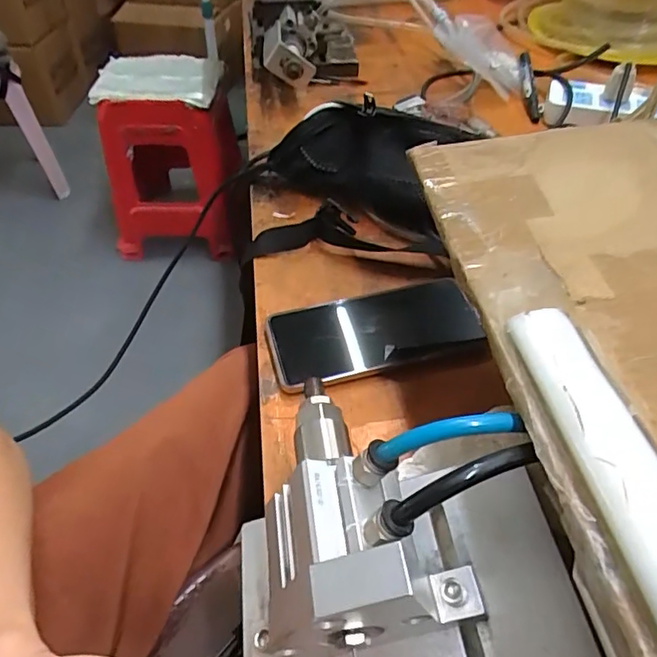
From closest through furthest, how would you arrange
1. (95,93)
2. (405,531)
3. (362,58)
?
(405,531) < (362,58) < (95,93)

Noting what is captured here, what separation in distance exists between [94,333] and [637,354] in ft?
7.193

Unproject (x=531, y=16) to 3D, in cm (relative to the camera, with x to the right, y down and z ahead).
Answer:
(33.7, -51.9, 88.3)

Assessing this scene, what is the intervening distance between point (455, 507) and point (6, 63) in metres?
2.062

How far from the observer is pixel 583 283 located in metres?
0.254

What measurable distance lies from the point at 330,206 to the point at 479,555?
33.7 cm

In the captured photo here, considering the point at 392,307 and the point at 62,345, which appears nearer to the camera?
the point at 392,307

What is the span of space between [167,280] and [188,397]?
1.377 meters

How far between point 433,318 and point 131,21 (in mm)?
2642

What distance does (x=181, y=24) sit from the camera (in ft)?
7.743

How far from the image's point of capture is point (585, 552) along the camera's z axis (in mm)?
172

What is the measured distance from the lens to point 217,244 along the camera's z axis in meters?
1.636

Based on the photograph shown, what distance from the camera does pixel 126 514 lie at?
0.414 metres

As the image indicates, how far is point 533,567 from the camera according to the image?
0.242 m

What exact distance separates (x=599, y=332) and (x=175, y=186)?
1958mm

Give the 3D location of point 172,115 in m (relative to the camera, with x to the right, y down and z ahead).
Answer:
(-0.396, -0.539, 1.344)

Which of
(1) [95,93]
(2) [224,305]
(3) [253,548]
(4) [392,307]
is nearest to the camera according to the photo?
(3) [253,548]

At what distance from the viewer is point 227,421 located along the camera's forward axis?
0.454m

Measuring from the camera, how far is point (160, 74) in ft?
4.856

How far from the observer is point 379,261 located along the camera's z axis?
19.20 inches

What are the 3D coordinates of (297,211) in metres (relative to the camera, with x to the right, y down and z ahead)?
(-0.031, -0.118, 0.538)

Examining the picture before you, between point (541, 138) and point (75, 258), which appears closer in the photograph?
point (541, 138)

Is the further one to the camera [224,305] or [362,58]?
[224,305]
